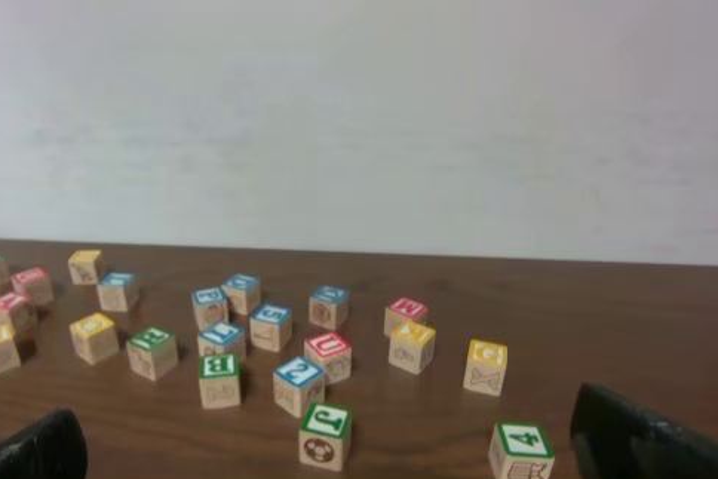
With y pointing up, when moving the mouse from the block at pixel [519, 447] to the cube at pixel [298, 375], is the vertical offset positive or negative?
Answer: positive
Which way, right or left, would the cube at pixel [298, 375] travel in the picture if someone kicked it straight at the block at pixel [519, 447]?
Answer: right
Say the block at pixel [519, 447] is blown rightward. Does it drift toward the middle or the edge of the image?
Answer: the edge
